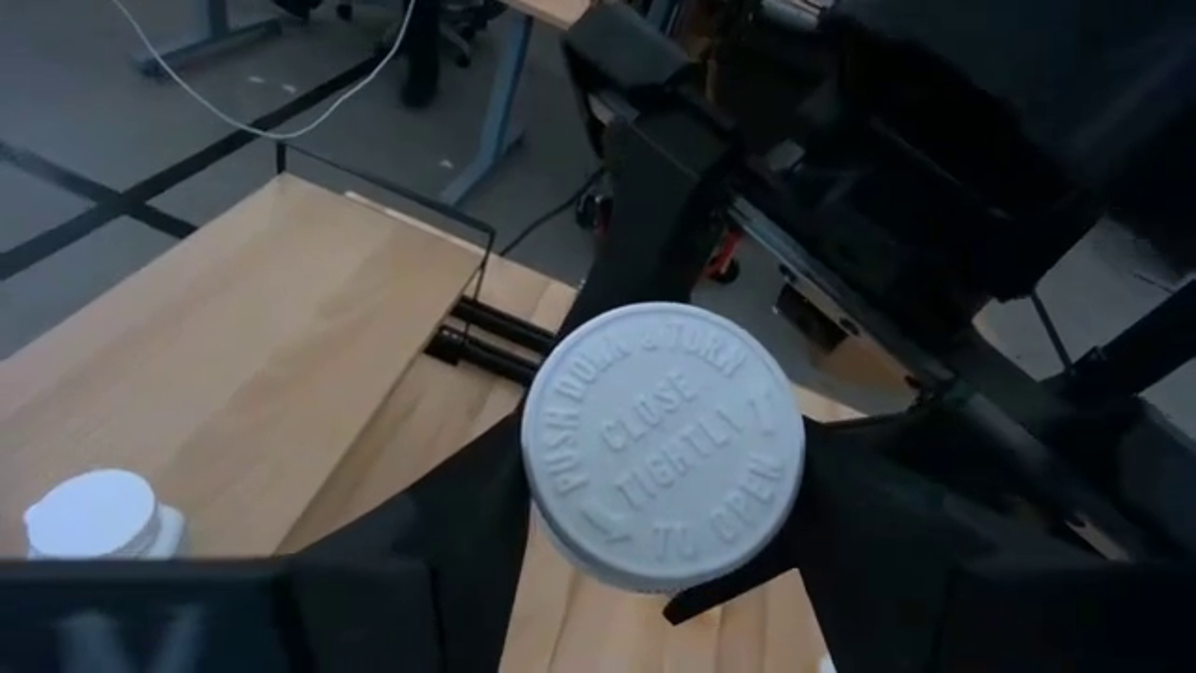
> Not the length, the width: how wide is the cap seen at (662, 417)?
0.04 metres
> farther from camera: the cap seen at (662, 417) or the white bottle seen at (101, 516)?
the white bottle
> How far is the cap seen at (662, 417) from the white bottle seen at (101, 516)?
0.26 metres
